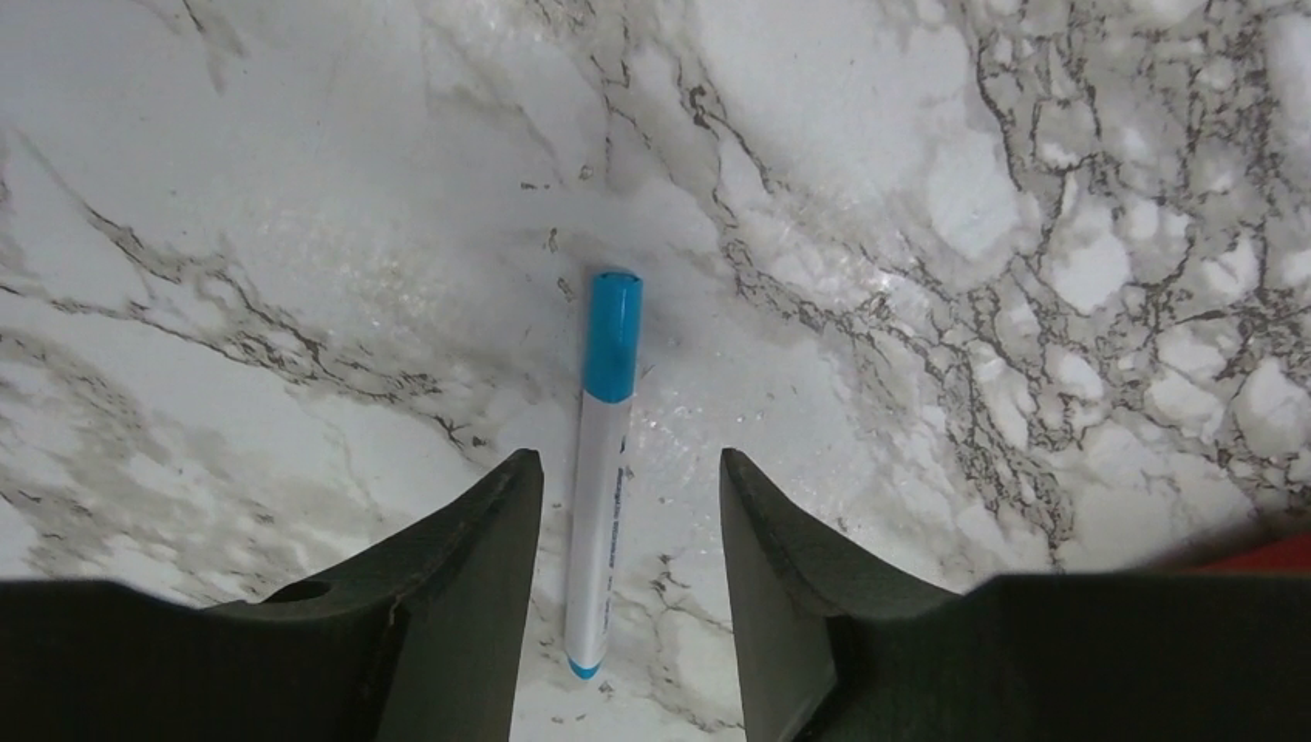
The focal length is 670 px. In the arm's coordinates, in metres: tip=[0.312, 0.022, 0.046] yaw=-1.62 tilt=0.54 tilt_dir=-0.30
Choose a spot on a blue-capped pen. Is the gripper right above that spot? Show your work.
Blue-capped pen: at (600, 464)
Spot straight below the gripper: (619, 419)
Error right in the image ≈ -0.004 m
Error up in the image ≈ -0.013 m
Image right, in the arm's axes = (cos(yaw), sin(yaw)) = (cos(-1.62), sin(-1.62)) = (-0.049, -0.999)
Image up, in the arm's axes = (-sin(yaw), cos(yaw)) = (0.999, -0.049)
Move = error right × image right + error up × image up = -0.004 × (-0.049, -0.999) + (-0.013) × (0.999, -0.049) = (-0.013, 0.005) m
Target = tip + move = (0.312, 0.022) + (-0.013, 0.005) = (0.299, 0.027) m
Distance to move = √((-0.013)² + 0.005²) = 0.014 m
Lined up (within 0.02 m)? 0.014 < 0.02, so yes
